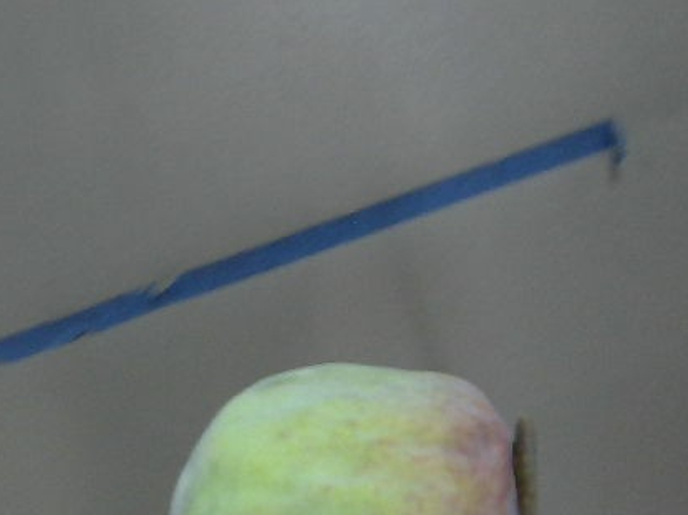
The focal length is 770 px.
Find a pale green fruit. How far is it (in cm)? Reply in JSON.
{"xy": [332, 459], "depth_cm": 14.2}
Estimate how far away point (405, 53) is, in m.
0.292
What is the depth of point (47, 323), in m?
0.289
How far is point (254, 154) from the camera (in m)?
0.291
